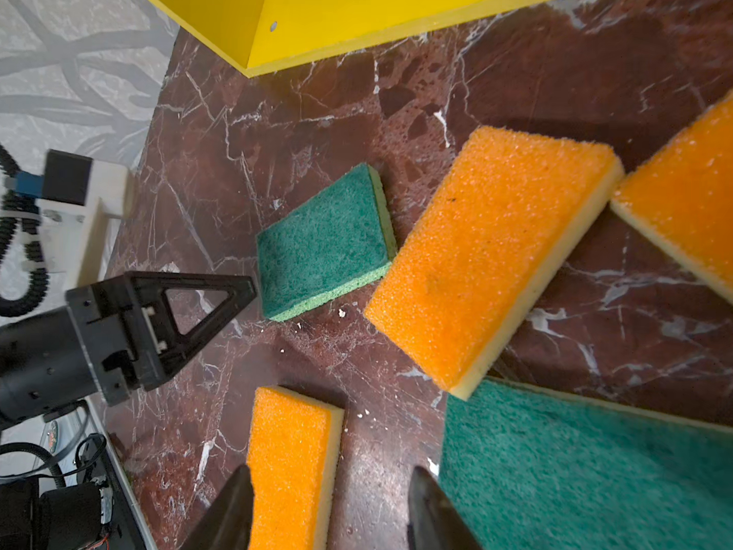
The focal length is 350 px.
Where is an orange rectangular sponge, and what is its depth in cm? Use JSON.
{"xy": [524, 191], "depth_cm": 16.0}
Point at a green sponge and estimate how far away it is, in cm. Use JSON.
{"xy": [325, 251], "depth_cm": 24.7}
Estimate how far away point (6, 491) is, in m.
0.338
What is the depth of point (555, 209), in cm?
14.7
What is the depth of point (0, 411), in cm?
19.8
